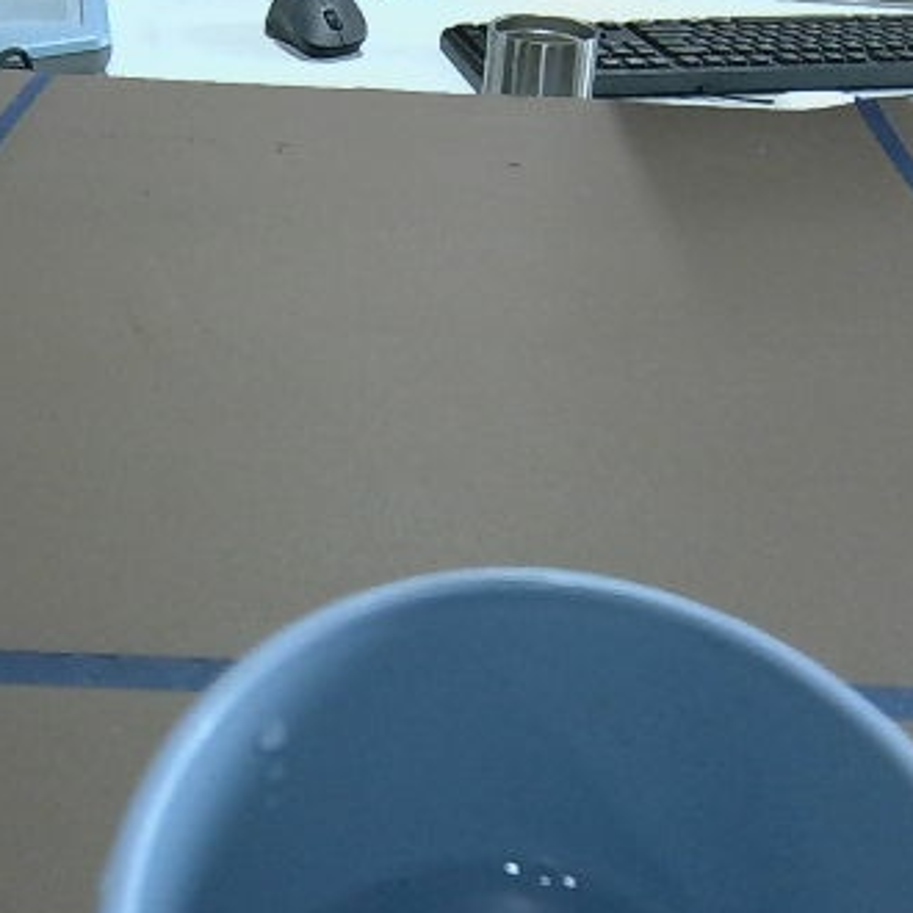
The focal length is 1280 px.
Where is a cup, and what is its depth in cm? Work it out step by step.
Position in the image: (538, 56)
Opposite edges: (487, 52), (592, 61)
Size in pixels = sqrt((592 - 487)**2 + (61 - 52)**2) = 105 px
Actual size ~ 5.3 cm
Distance from the camera = focal length * actual size / size in pixels = 1280 * 5.3 / 105 = 64.6 cm
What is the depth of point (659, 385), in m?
0.402
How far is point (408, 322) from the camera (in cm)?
43.0
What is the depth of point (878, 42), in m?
1.032
